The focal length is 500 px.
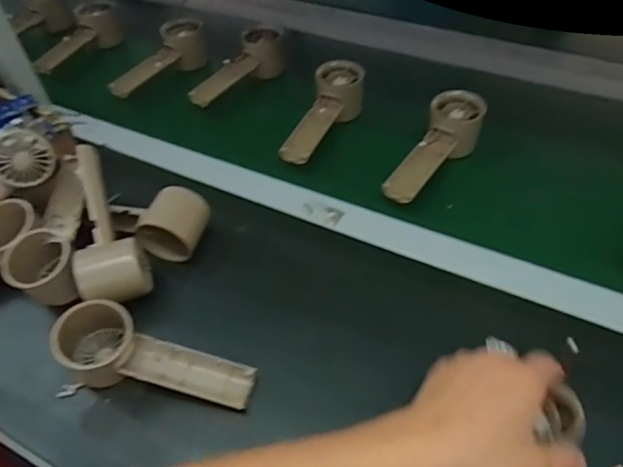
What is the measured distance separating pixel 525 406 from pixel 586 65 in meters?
0.534

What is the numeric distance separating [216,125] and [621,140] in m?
0.499

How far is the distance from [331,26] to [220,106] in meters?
0.262

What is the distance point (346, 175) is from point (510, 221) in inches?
8.12

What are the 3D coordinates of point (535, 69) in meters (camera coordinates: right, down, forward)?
(0.305, -0.223, 0.682)

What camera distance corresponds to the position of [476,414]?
294mm

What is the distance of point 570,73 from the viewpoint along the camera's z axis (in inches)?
26.15

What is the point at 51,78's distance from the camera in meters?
0.706

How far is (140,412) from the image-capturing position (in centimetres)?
40.5

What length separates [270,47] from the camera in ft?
2.279

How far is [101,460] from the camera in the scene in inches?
15.10

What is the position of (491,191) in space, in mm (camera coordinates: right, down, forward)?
(205, -48, 571)

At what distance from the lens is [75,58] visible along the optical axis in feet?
2.447

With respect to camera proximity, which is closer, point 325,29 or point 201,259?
point 201,259

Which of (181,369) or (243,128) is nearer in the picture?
(181,369)

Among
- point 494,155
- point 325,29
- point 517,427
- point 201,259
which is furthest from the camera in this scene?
point 325,29

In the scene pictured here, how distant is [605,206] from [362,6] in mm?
962

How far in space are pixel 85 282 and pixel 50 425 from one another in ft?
0.385

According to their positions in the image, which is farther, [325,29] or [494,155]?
[325,29]

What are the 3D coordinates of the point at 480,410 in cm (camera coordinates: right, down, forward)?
(10.0, 10.5, 29.5)

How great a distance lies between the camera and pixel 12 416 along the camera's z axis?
0.410 m

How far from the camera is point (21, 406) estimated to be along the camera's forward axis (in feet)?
1.363

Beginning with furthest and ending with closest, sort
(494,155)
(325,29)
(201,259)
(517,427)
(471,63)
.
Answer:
(325,29), (471,63), (494,155), (201,259), (517,427)
